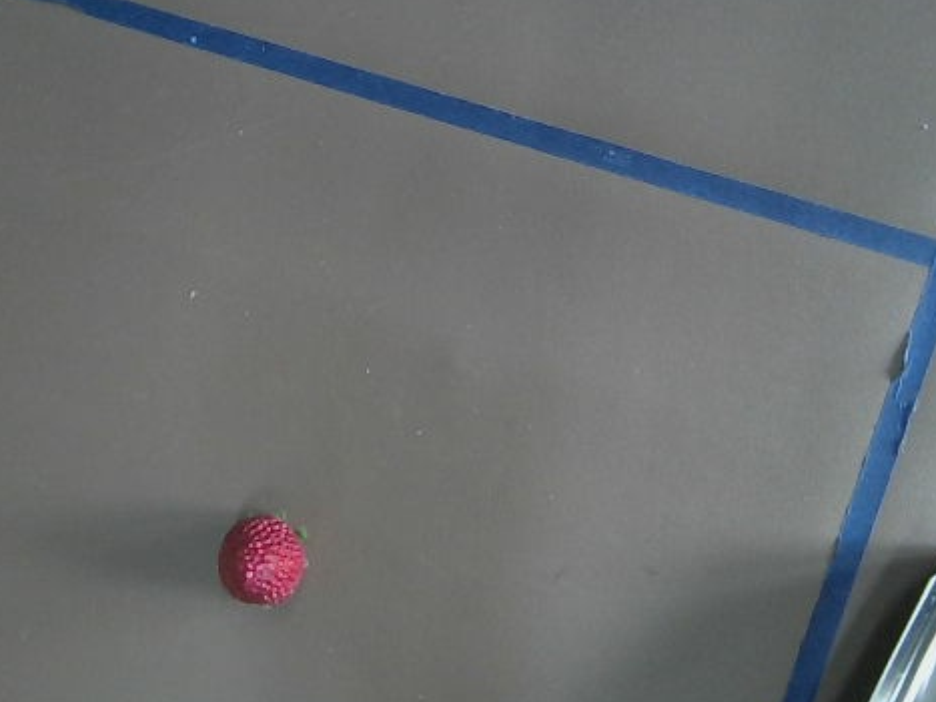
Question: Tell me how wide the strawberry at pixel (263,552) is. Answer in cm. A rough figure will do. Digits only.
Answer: 3

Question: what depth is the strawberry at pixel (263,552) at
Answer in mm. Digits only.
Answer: 322

